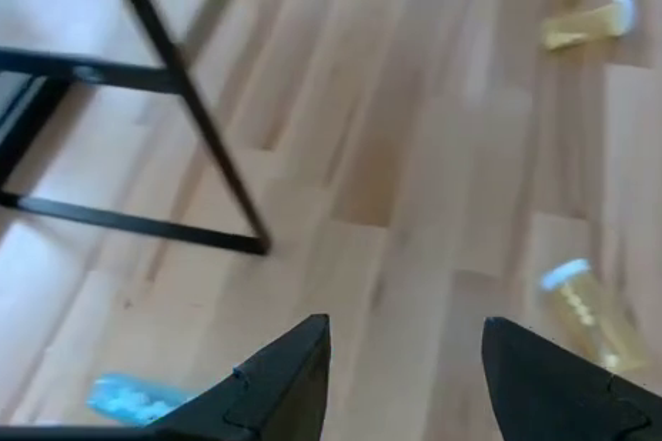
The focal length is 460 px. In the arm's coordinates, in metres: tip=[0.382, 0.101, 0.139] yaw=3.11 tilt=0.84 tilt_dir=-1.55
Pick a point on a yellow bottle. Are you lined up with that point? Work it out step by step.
Yellow bottle: at (584, 303)
Spot straight below the gripper: (411, 428)
Error right in the picture ≈ 0.101 m
Error up in the picture ≈ 0.065 m
Picture right, in the arm's axes = (cos(yaw), sin(yaw)) = (cos(3.11), sin(3.11)) = (-1.000, 0.032)
Picture up, in the arm's axes = (-sin(yaw), cos(yaw)) = (-0.032, -1.000)
Move = error right * picture right + error up * picture up = 0.101 * (-1.000, 0.032) + 0.065 * (-0.032, -1.000) = (-0.103, -0.062) m
New position = tip + move = (0.382, 0.101) + (-0.103, -0.062) = (0.279, 0.039) m
Distance to move = sqrt((-0.103)^2 + (-0.062)^2) = 0.120 m
Lined up (within 0.02 m)? 0.120 >= 0.02, so no
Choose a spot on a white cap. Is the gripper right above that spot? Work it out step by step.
White cap: at (574, 267)
Spot straight below the gripper: (411, 428)
Error right in the picture ≈ 0.092 m
Error up in the picture ≈ 0.078 m
Picture right, in the arm's axes = (cos(yaw), sin(yaw)) = (cos(3.11), sin(3.11)) = (-1.000, 0.032)
Picture up, in the arm's axes = (-sin(yaw), cos(yaw)) = (-0.032, -1.000)
Move = error right * picture right + error up * picture up = 0.092 * (-1.000, 0.032) + 0.078 * (-0.032, -1.000) = (-0.094, -0.075) m
New position = tip + move = (0.382, 0.101) + (-0.094, -0.075) = (0.288, 0.026) m
Distance to move = sqrt((-0.094)^2 + (-0.075)^2) = 0.120 m
Lined up (within 0.02 m)? 0.120 >= 0.02, so no
